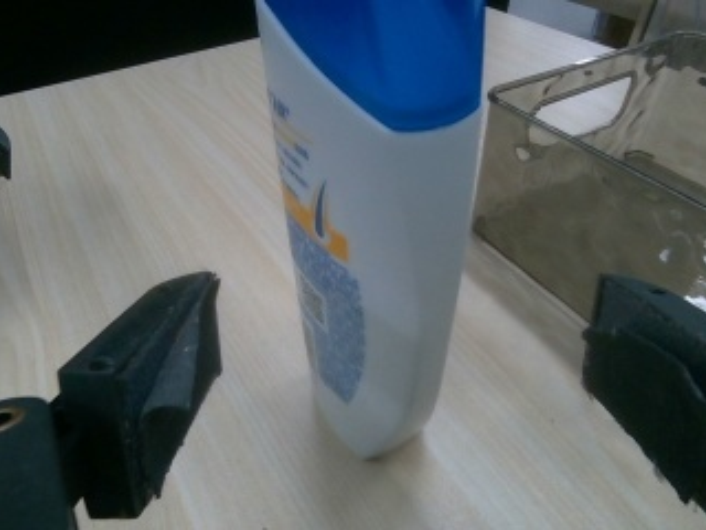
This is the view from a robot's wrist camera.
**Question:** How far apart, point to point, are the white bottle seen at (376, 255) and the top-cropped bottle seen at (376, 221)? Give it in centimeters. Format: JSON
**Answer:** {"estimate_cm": 0.9}

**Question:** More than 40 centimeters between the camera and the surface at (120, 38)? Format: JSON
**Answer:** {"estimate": true}

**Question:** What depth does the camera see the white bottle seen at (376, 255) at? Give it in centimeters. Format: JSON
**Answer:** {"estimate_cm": 10.0}

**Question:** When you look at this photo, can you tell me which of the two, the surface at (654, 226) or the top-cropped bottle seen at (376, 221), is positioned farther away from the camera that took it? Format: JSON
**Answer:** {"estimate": "surface at (654, 226)"}

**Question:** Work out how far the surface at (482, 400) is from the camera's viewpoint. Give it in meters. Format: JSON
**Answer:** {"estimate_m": 0.188}

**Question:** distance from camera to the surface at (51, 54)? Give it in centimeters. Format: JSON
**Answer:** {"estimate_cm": 50.3}

